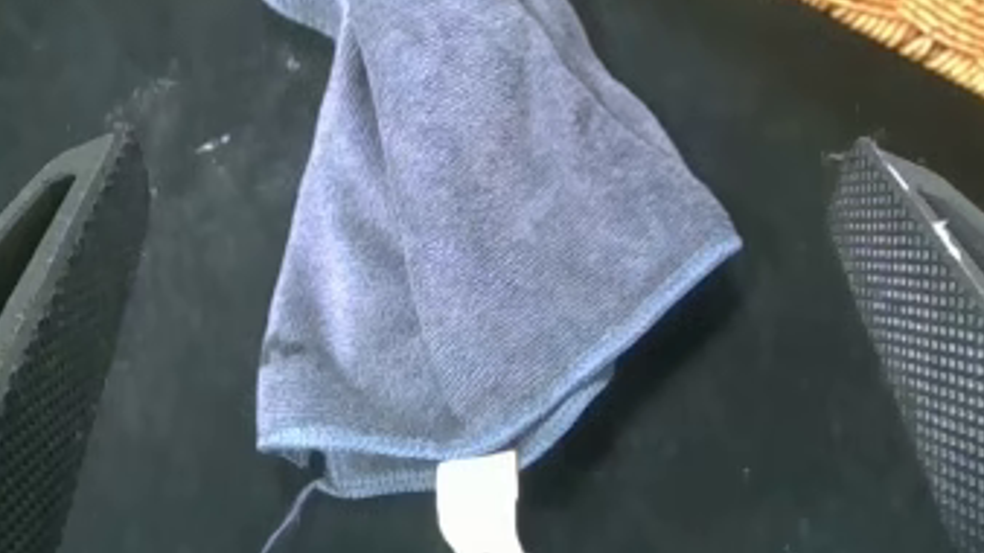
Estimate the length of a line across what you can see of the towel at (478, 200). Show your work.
Physical size ≈ 11.5 cm
Endpoints: (298, 200), (714, 200)
Size in the image = 714 - 298 = 416 px
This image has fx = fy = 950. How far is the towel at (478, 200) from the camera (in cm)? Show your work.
Distance from the camera = focal length · physical size / size in the image = 950 · 11.5 / 416 = 26.3 cm
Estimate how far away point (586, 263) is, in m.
0.252
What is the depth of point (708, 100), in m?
0.284
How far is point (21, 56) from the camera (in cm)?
32.0
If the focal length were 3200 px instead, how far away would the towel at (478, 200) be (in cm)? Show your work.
Distance from the camera = focal length · physical size / size in the image = 3200 · 11.5 / 416 = 88.5 cm
